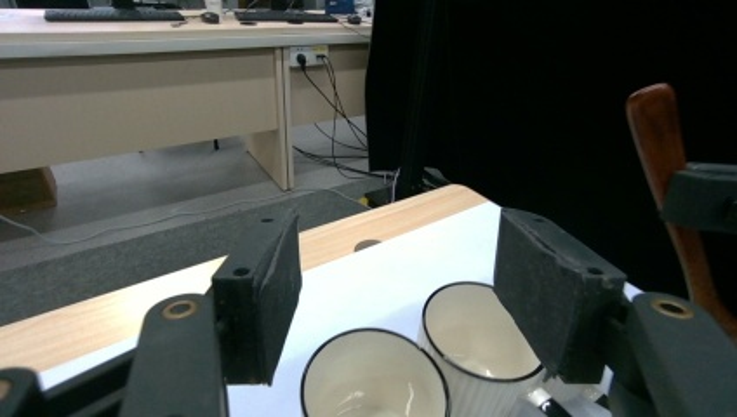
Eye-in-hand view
point (357, 103) camera depth: 6 ft.
closer one (point (148, 186), point (58, 112)): Point (58, 112).
point (178, 139) z-depth: 5 ft.
distance point (148, 186) to point (205, 99): 2 ft.
point (141, 245) camera depth: 5 ft.
point (405, 73) camera depth: 5 ft.
camera depth of point (205, 99): 5 ft.
